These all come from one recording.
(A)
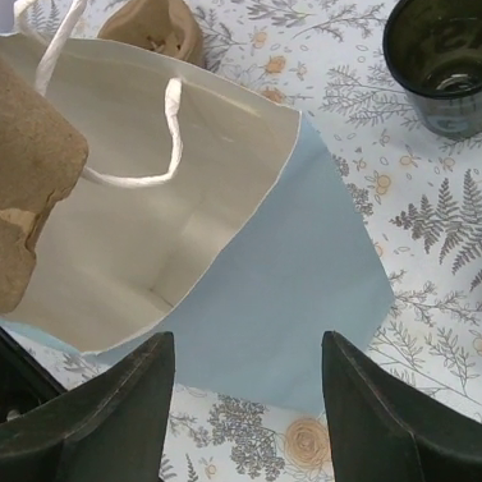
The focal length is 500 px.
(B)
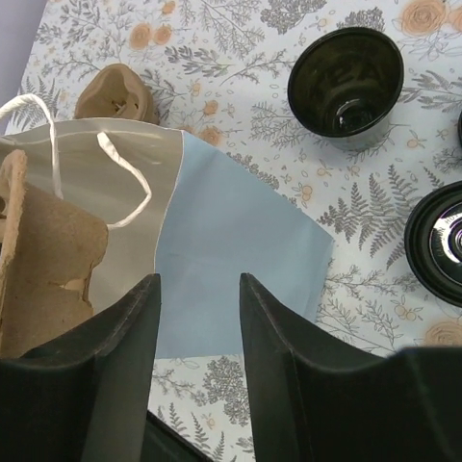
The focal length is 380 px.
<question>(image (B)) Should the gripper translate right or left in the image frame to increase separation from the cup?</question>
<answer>left</answer>
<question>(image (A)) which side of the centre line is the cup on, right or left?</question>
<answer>right</answer>
